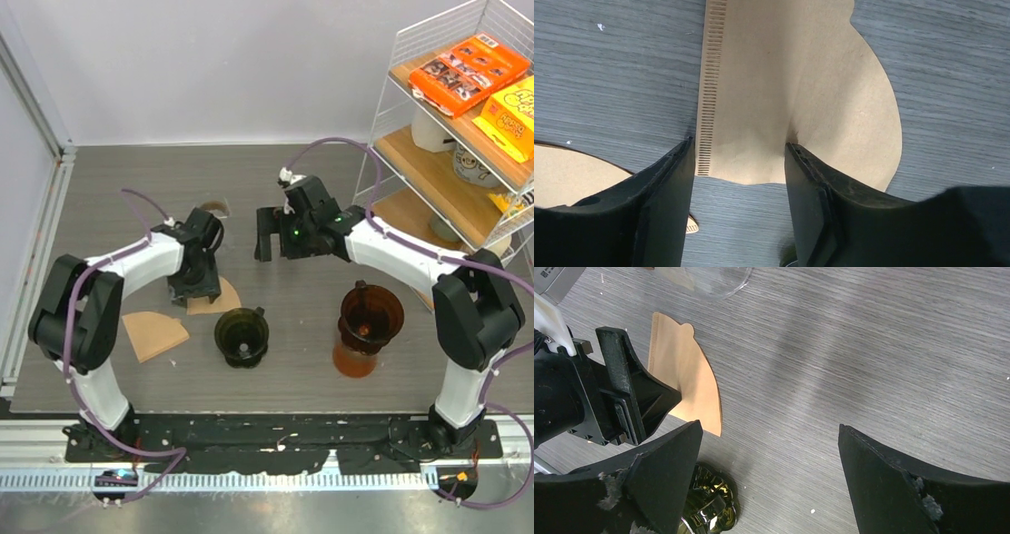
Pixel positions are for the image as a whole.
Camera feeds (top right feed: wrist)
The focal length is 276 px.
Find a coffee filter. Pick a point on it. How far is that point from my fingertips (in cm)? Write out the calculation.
Where the fingertips would meet: at (741, 148), depth ≈ 14.9 cm
Coffee filter: at (795, 89), depth ≈ 12.9 cm
Ahead = object depth − fingertip depth = 12.9 − 14.9 = -2.0 cm
Right of the fingertips ≈ 2.6 cm
Down from the fingertips ≈ -3.0 cm
Distance = √(ahead² + right² + down²) = √((-2.0)² + 2.6² + (-3.0)²) = 4.4 cm
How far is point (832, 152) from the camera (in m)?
0.151
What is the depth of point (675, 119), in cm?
14.1
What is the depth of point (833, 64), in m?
0.122
